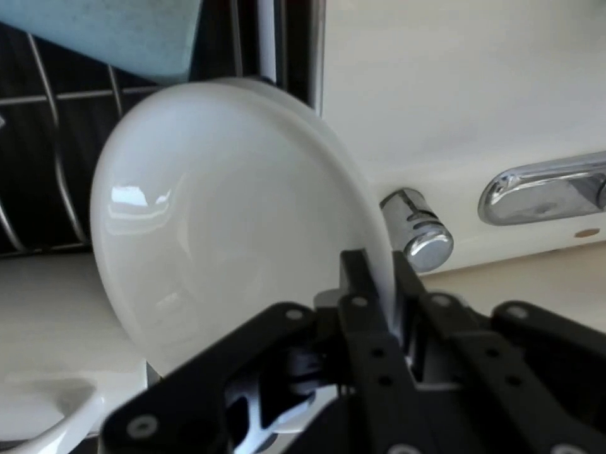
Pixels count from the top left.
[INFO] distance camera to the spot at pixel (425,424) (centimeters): 7.6
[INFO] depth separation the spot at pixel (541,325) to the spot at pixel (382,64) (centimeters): 21.3
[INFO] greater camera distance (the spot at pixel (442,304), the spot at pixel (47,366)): spot at pixel (47,366)
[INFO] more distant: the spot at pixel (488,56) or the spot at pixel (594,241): spot at pixel (594,241)
